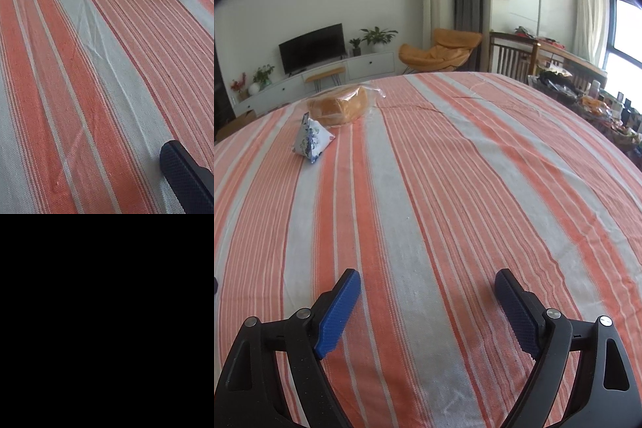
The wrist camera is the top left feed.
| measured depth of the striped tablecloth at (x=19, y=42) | 14.3 centimetres |
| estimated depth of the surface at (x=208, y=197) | 7.5 centimetres |
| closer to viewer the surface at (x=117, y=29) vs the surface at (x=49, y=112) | The surface at (x=49, y=112) |
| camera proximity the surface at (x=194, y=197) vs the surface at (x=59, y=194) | The surface at (x=194, y=197) |
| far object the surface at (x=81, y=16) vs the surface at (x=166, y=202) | The surface at (x=81, y=16) |
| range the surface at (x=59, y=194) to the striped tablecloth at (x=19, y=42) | 10.1 centimetres |
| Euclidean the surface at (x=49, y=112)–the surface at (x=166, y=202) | 7.9 centimetres |
